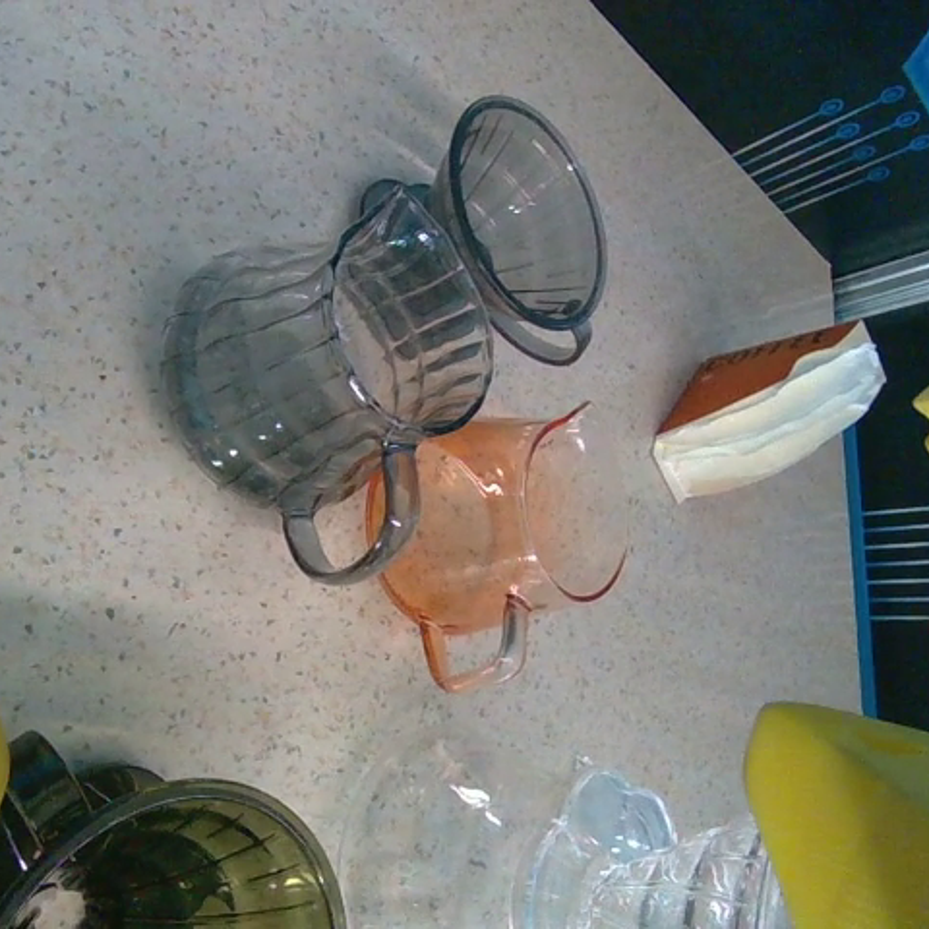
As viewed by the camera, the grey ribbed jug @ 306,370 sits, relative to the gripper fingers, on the left.
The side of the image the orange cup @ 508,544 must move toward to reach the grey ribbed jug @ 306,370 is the left.
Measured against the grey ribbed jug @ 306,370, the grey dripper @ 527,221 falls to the right in the image.
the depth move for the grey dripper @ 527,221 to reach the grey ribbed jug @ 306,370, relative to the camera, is closer
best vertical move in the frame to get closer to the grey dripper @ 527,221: up
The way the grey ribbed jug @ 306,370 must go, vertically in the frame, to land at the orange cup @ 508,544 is down.
